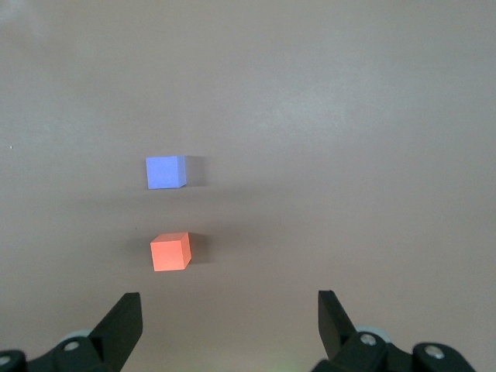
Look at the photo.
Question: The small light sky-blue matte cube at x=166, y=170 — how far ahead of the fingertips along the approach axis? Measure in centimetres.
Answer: 40.7

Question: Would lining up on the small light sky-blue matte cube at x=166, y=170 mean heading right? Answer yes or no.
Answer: no

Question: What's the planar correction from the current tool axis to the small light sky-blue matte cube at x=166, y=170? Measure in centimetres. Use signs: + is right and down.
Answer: -14.2, -4.4

